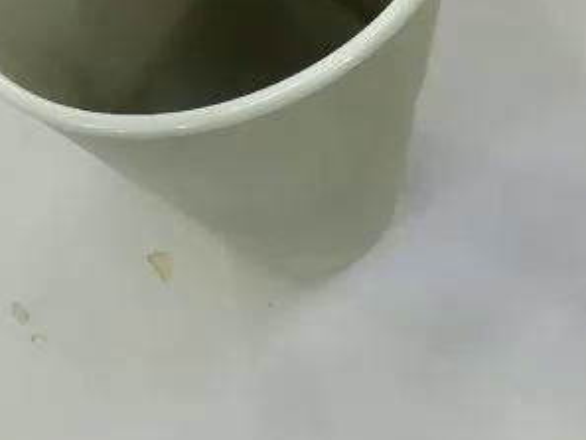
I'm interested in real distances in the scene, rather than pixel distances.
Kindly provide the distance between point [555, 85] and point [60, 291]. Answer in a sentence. Point [555, 85] and point [60, 291] are 203 millimeters apart.
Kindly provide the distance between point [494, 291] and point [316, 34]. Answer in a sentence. Point [494, 291] and point [316, 34] are 104 millimeters apart.
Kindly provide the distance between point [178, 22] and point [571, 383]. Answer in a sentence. Point [178, 22] and point [571, 383] are 170 millimeters apart.
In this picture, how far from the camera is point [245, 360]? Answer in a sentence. Measured from the camera, point [245, 360] is 244 millimeters away.
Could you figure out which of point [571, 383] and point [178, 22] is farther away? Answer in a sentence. Out of point [571, 383] and point [178, 22], the one further from the camera is point [571, 383].
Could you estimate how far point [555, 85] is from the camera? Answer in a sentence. The distance from the camera to point [555, 85] is 257 millimeters.
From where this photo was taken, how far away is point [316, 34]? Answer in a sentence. From the viewpoint of this photo, point [316, 34] is 217 millimeters away.
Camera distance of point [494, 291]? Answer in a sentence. Point [494, 291] appears at a camera distance of 240 millimeters.
